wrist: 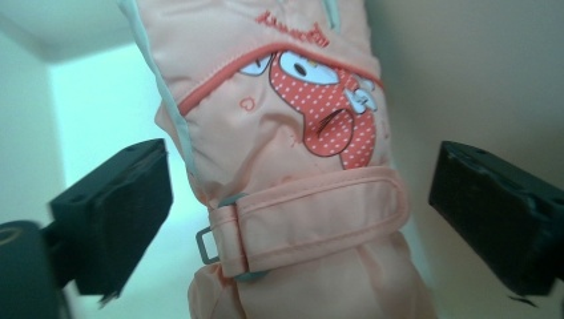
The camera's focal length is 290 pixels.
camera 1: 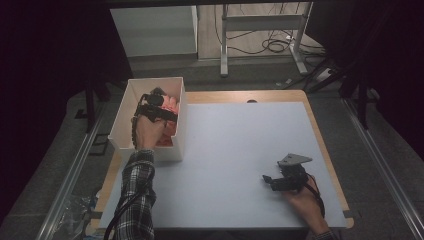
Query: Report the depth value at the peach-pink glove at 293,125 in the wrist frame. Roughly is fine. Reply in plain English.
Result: The peach-pink glove at 293,125 in the wrist frame sits about 10 cm away.
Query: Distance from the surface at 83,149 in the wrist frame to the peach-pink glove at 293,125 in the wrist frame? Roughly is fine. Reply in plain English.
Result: roughly 16 cm
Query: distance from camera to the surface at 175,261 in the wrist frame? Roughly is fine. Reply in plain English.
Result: I'd estimate 17 cm.
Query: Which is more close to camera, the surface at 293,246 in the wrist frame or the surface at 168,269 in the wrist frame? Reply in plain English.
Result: That's the surface at 293,246 in the wrist frame.
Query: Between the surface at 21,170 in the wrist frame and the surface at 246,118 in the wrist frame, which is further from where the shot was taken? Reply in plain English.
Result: The surface at 21,170 in the wrist frame sits farther back.
